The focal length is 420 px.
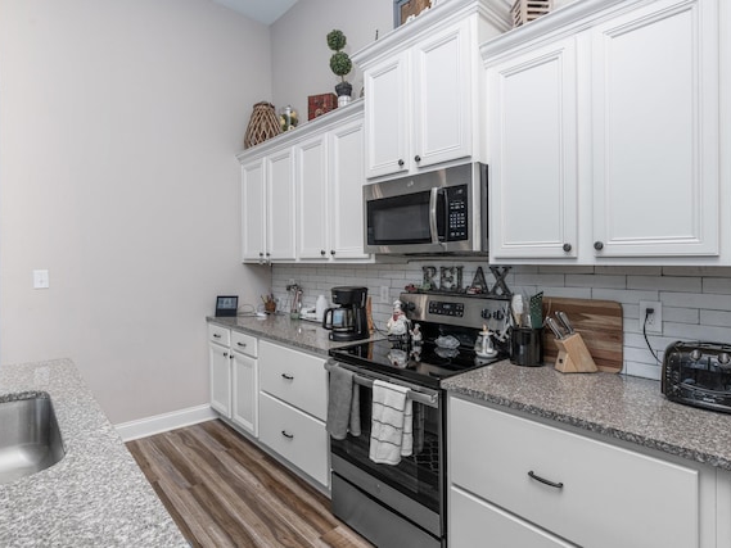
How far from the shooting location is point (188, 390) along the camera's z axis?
3.46 m

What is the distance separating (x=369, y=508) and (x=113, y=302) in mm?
2343

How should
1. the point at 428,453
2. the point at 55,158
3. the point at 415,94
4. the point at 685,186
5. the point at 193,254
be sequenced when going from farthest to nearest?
the point at 193,254 → the point at 55,158 → the point at 415,94 → the point at 428,453 → the point at 685,186

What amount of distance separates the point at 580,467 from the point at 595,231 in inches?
30.5

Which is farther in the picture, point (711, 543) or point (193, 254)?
point (193, 254)

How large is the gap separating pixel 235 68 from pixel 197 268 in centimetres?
176

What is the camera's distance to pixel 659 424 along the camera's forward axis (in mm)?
1147

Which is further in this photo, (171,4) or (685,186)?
(171,4)

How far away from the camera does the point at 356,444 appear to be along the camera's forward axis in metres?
2.01

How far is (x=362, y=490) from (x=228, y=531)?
2.36 ft

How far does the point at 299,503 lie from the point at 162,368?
166 cm

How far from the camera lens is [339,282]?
10.3 ft

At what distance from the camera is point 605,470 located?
46.0 inches

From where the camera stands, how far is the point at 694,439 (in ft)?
3.43

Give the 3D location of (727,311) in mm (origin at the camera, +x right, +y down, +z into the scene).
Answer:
(1235, 127, 1413)

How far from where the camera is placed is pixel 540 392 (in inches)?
55.9

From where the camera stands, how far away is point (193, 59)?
3462 millimetres

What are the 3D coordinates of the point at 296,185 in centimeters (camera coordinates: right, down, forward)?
(-48, -62, 298)

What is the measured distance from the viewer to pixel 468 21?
177 cm

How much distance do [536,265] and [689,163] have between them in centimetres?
66

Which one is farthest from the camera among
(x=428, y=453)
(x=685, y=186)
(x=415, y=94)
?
(x=415, y=94)

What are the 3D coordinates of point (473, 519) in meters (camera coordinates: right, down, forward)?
(0.39, 0.88, 1.51)

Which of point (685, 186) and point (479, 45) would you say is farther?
point (479, 45)
